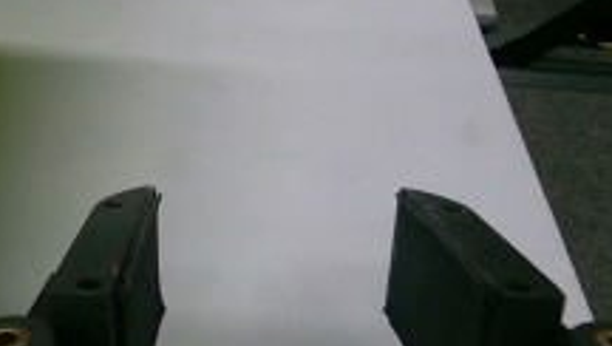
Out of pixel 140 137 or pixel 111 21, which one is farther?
pixel 111 21

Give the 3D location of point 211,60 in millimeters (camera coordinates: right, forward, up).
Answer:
(-31, 199, 36)

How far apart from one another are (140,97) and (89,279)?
0.398ft

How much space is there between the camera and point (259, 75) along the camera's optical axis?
0.640 feet

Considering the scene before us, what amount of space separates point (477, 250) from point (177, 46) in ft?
0.480

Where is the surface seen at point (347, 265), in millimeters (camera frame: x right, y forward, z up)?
(9, 146, -22)

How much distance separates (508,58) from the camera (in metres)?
1.143

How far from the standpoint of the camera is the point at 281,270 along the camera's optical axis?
144mm

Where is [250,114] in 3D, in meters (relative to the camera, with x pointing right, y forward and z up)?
(-0.017, 0.182, 0.017)

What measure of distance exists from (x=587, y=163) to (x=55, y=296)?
1.049 m

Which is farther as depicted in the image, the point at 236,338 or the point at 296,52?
the point at 296,52

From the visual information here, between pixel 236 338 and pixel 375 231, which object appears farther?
pixel 375 231

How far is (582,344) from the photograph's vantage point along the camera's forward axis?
7.1 centimetres

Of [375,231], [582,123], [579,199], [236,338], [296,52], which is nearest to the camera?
[236,338]

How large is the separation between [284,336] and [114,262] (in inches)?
2.53

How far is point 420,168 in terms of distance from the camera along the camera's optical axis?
0.170 meters

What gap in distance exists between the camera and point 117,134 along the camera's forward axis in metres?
0.172

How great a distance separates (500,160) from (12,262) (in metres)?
0.129

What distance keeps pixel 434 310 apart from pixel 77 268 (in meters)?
0.049

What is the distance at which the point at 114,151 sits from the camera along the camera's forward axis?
16.7 cm

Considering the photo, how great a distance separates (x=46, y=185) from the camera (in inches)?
6.16

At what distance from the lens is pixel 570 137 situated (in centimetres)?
105.1

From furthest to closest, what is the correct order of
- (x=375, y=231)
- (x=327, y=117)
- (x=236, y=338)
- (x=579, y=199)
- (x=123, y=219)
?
(x=579, y=199) → (x=327, y=117) → (x=375, y=231) → (x=236, y=338) → (x=123, y=219)
